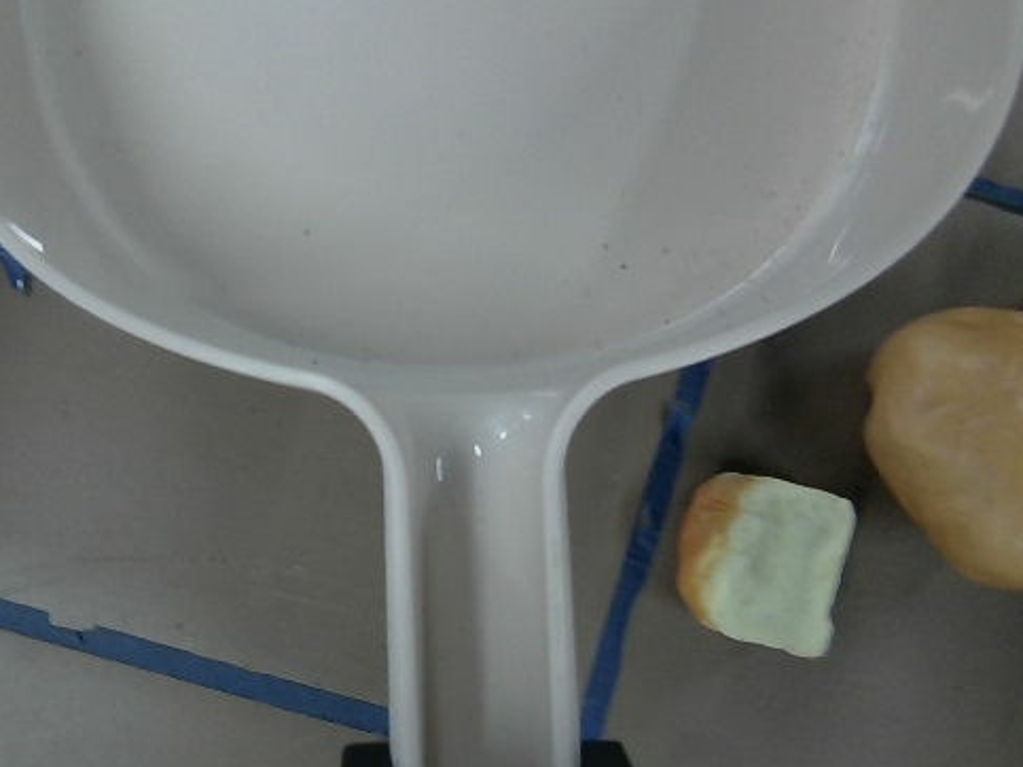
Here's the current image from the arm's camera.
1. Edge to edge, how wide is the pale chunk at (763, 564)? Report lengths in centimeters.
5.7 centimeters
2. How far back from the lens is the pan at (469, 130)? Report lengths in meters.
0.224 meters
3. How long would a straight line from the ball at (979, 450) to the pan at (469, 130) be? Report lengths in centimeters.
21.6 centimeters
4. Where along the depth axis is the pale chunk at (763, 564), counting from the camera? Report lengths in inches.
14.0 inches
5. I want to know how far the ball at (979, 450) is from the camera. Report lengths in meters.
0.326 meters
